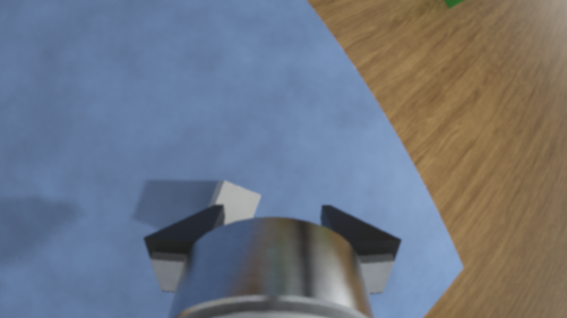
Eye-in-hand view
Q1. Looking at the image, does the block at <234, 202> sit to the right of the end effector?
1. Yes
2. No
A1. 2

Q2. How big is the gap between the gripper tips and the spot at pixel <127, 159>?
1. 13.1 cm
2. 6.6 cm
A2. 1

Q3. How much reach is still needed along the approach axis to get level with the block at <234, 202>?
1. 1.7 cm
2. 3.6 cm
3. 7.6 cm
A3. 2

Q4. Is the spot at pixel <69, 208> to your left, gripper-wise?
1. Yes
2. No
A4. 1

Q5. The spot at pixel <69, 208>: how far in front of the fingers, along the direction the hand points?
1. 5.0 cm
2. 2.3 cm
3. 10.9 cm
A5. 2

